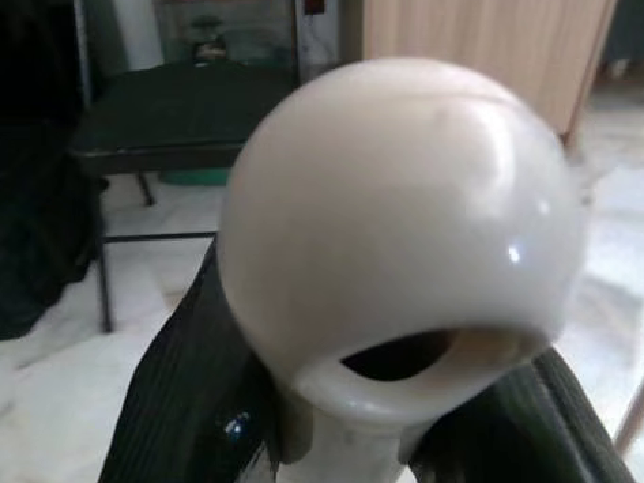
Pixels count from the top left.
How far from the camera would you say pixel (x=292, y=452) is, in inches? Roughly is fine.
It's about 3in away.
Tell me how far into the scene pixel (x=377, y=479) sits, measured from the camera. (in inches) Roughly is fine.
Approximately 3in.
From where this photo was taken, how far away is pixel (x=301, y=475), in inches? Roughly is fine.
Its depth is about 3in.
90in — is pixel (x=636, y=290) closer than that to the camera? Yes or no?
Yes
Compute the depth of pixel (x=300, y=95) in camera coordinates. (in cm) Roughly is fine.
Maybe 6cm.
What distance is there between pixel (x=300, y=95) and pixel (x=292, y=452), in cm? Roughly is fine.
They're about 5cm apart.
